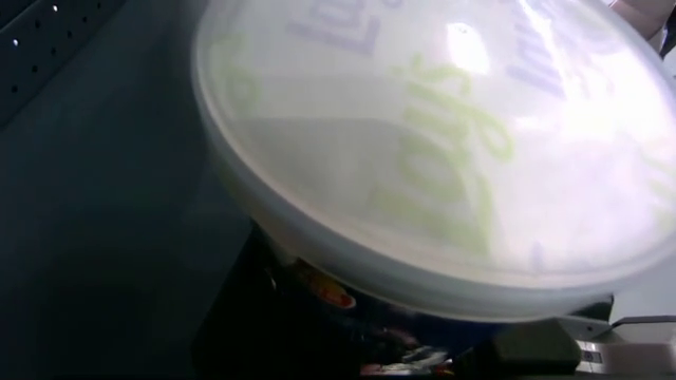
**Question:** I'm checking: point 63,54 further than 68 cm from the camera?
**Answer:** No.

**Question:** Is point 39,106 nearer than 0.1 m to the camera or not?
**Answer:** No.

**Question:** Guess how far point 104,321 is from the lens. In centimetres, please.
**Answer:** Around 20.3 cm.

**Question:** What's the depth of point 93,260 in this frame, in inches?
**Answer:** 8.6 in, roughly.

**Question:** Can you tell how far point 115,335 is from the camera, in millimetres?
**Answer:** The depth is 200 mm.

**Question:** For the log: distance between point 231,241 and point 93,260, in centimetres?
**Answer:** roughly 8.5 cm

